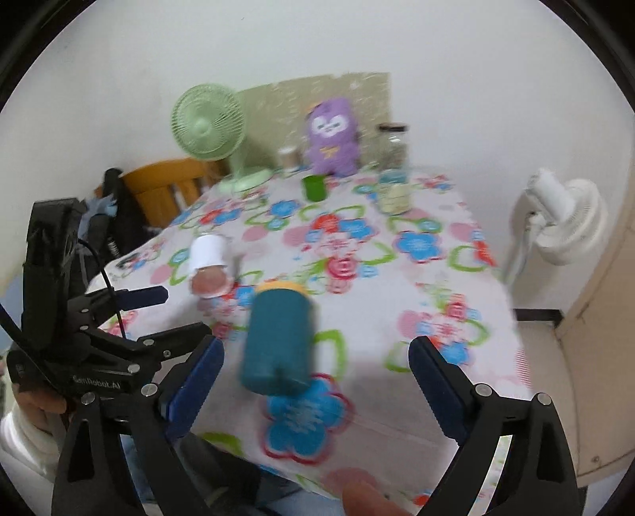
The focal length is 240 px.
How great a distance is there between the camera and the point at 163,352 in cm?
11.9

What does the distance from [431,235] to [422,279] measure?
11.1 cm

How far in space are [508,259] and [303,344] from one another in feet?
2.975

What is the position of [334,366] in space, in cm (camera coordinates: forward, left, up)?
(23.0, -1.9, -9.5)

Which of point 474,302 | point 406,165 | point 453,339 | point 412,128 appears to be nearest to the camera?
point 453,339

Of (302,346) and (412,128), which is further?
(412,128)

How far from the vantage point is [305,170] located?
683 millimetres

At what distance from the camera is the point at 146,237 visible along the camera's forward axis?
96.2cm

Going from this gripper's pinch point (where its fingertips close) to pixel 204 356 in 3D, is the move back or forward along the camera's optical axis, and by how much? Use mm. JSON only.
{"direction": "back", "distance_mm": 38}

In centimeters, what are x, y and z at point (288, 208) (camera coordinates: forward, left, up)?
(49.7, 5.7, 13.0)

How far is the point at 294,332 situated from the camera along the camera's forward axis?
0.698 ft

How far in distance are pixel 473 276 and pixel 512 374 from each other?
0.150 meters

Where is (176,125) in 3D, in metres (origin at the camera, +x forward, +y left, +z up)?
(0.472, 0.362, 0.376)

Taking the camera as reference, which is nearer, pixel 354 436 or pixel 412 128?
pixel 354 436

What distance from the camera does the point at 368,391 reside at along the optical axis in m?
0.205

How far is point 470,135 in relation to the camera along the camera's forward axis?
51.1cm

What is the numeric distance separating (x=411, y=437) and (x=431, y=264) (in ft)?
0.765

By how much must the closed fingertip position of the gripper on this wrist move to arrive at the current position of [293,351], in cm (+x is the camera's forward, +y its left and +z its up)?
(7.1, 2.0, -3.2)

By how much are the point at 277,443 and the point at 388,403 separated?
0.349ft

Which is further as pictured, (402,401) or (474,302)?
(474,302)

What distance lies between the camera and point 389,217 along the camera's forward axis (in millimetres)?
421

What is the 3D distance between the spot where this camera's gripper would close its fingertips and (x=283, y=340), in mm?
84

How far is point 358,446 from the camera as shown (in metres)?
0.166

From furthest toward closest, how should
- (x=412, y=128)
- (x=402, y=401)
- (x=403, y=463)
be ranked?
(x=412, y=128) > (x=402, y=401) > (x=403, y=463)

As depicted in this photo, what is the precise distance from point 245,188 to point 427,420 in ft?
2.154

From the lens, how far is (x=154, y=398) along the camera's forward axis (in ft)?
0.199

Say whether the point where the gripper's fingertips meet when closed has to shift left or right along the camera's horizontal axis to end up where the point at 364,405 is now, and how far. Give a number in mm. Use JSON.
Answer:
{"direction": "right", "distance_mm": 43}
